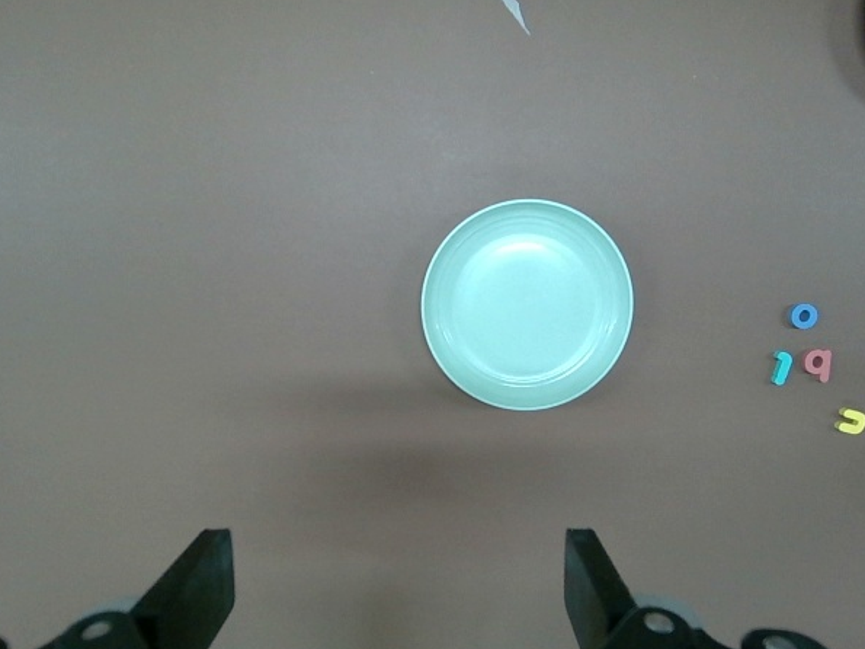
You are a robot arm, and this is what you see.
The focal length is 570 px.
Tell me the gap between the fingertips and the green plate at (526, 291). 39.9 cm
